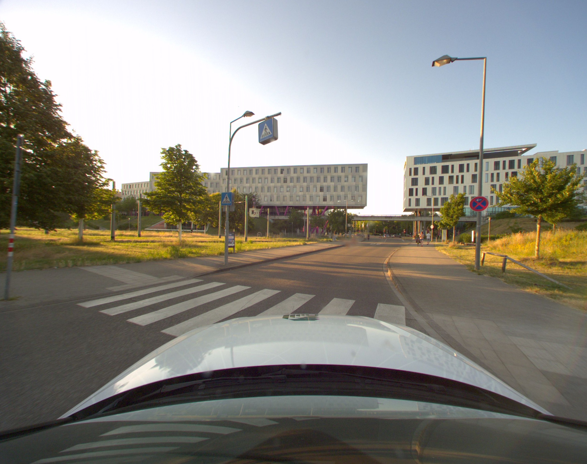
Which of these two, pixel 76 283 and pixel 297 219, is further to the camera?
pixel 297 219

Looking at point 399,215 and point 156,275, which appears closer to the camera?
point 156,275

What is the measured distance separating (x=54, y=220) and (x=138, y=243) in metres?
9.01

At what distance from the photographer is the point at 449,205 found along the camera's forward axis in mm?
22460

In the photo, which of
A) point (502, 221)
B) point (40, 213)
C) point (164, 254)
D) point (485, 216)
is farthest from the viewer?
point (485, 216)

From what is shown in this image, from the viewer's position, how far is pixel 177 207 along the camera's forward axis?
1698 centimetres

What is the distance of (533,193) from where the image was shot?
1077 cm

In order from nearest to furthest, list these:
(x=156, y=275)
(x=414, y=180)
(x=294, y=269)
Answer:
(x=156, y=275) → (x=294, y=269) → (x=414, y=180)

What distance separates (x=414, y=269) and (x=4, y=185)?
17.3m

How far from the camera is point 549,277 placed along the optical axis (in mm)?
7477

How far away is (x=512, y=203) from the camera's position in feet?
38.3

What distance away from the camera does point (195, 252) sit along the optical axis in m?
13.5

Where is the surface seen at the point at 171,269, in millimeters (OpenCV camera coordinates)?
(-4845, 1463, 8441)

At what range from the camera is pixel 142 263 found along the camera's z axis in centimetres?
923

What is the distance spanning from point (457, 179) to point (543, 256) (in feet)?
237

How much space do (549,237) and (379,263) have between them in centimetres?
1634

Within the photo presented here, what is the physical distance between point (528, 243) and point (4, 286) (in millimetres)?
26430

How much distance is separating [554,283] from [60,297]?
1258cm

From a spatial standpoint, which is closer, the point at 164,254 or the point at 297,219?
the point at 164,254

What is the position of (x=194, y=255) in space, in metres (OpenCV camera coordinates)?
(-5.62, 1.35, 12.00)

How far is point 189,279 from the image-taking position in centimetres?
706

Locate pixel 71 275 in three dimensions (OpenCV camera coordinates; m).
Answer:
(-7.22, 1.41, 7.02)

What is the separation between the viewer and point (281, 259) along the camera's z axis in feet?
42.2
